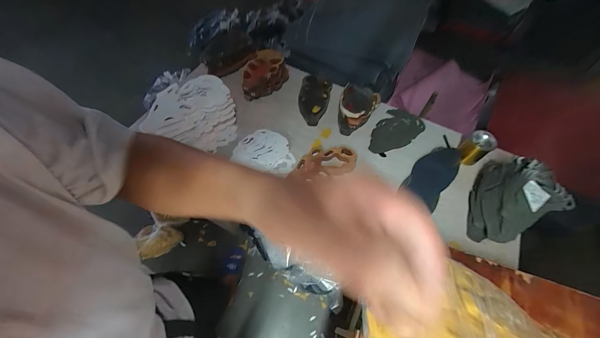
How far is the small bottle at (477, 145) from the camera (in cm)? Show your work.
Endpoints: (460, 162), (495, 137)
True size ≈ 13.1 cm
Size in the image = sqrt((495 - 460)^2 + (162 - 137)^2) = 43 px
Focal length ≈ 260 px
Distance = focal length * true size / size in the image = 260 * 13.1 / 43 = 79.2 cm
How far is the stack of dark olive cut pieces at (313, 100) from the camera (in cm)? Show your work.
Endpoints: (320, 78), (307, 125)
True size ≈ 17.7 cm
Size in the image = sqrt((320 - 307)^2 + (125 - 78)^2) = 49 px
Distance = focal length * true size / size in the image = 260 * 17.7 / 49 = 93.9 cm
